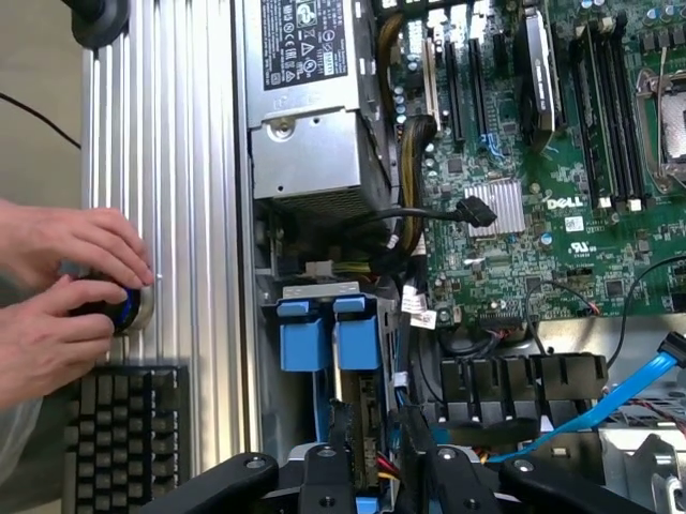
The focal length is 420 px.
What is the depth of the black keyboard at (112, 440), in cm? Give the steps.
True size ≈ 12.1 cm
Edges: (65, 440), (189, 440)
Apparent size = 189 - 65 = 124 px
Depth = focal length × true size / apparent size = 420 × 12.1 / 124 = 41.0 cm
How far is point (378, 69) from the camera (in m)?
0.339
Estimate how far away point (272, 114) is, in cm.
24.2
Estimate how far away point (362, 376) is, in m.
0.232
